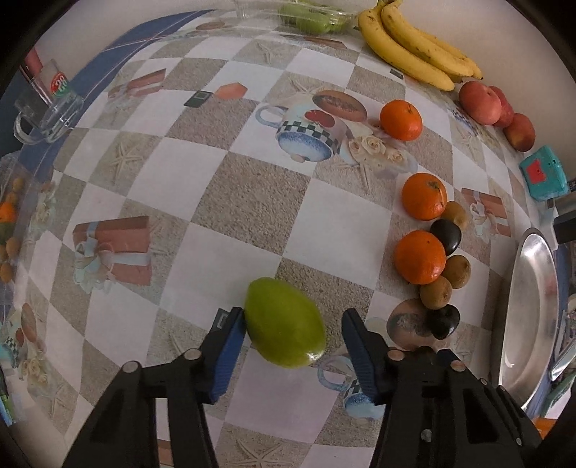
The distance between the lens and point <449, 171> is 17 centimeters.
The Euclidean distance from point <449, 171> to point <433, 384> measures 20 centimeters.
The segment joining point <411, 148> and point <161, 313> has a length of 24 centimeters.
